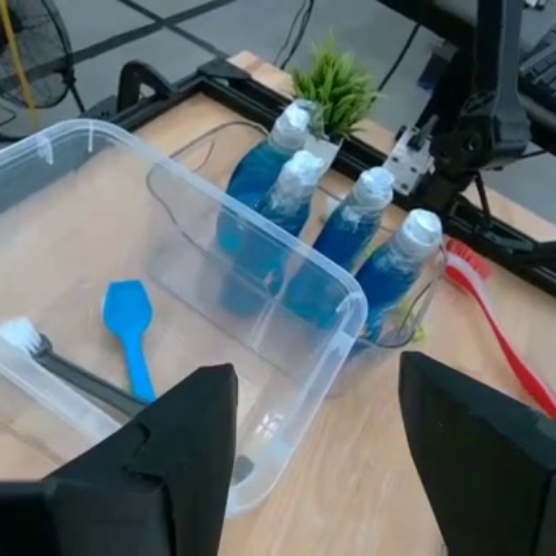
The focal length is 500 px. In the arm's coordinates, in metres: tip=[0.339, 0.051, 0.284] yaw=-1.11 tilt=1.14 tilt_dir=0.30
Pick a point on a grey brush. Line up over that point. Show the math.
Grey brush: pixel (20, 326)
Where the gripper would land: below the picture
Gap right in the picture ≈ -0.119 m
Gap up in the picture ≈ 0.172 m
Picture right, in the arm's axes = (cos(yaw), sin(yaw)) = (cos(-1.11), sin(-1.11)) = (0.445, -0.896)
Picture up, in the arm's axes = (-sin(yaw), cos(yaw)) = (0.896, 0.445)
Move = gap right × picture right + gap up × picture up = -0.119 × (0.445, -0.896) + 0.172 × (0.896, 0.445) = (0.101, 0.183) m
Goal = tip + move = (0.339, 0.051) + (0.101, 0.183) = (0.440, 0.234) m
Length of the move = √(0.101² + 0.183²) = 0.209 m
Lined up to begin with (within 0.02 m)? 0.209 ≥ 0.02, so no
